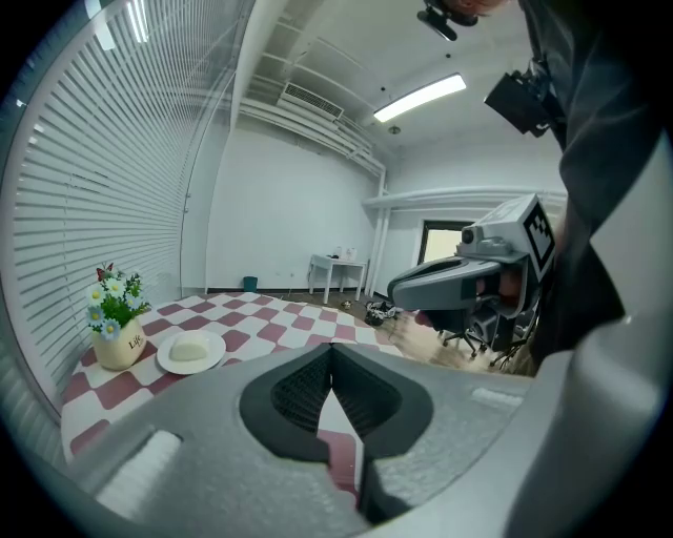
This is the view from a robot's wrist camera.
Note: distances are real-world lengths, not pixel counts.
The spot at pixel <364, 245> and the spot at pixel <261, 238> are 7.4ft apart.
The spot at pixel <431, 221> and the spot at pixel <262, 246> are 10.2ft apart.
The spot at pixel <354, 290> and the spot at pixel <224, 188> are 10.7ft apart.
Seen from the camera, the spot at pixel <224, 188> lies at a depth of 6.2ft.
